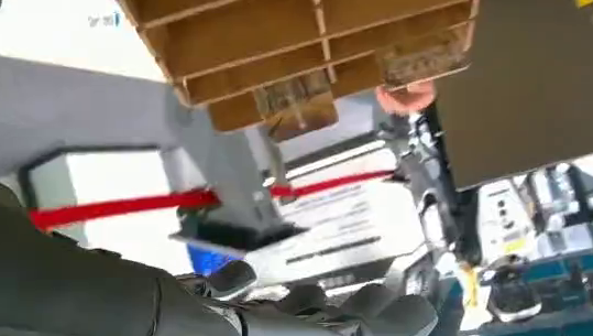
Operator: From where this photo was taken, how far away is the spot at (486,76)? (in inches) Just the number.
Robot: 17.3
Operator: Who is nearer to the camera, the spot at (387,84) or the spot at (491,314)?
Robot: spot at (387,84)
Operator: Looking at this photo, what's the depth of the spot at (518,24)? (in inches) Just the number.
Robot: 17.2
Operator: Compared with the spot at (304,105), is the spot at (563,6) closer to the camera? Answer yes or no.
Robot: no
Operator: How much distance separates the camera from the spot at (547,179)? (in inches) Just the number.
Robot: 87.4
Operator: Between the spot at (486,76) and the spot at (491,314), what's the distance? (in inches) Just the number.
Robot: 79.7
